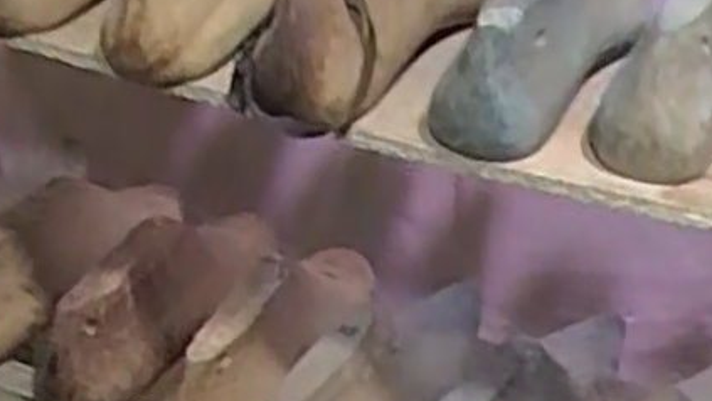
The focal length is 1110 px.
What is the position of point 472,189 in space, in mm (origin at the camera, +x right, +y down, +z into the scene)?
(99, -9, 941)

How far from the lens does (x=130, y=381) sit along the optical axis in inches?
26.75

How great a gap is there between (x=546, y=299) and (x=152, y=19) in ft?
2.077

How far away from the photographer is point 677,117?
432mm

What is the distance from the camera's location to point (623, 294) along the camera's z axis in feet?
3.268

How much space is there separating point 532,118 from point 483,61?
0.102ft

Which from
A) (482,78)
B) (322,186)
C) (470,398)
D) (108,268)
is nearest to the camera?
(482,78)

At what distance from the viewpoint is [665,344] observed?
1058 millimetres

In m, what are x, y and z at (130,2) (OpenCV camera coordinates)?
(-0.100, -0.088, 0.497)

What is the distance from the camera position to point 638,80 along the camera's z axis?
0.439 m

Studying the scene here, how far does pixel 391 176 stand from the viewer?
96.1 centimetres

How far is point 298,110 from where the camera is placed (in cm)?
47.4

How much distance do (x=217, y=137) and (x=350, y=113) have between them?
508 mm

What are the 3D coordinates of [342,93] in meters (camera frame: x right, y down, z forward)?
(-0.006, -0.046, 0.482)

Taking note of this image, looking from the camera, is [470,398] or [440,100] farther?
[470,398]

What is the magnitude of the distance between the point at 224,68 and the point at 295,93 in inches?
1.84

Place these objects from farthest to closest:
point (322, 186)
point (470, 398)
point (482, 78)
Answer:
1. point (322, 186)
2. point (470, 398)
3. point (482, 78)

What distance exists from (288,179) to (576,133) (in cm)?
51.8

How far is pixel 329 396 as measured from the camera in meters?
0.601

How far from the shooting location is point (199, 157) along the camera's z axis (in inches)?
40.36

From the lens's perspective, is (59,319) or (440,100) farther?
(59,319)

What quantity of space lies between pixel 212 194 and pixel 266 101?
22.97 inches

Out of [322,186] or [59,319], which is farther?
[322,186]
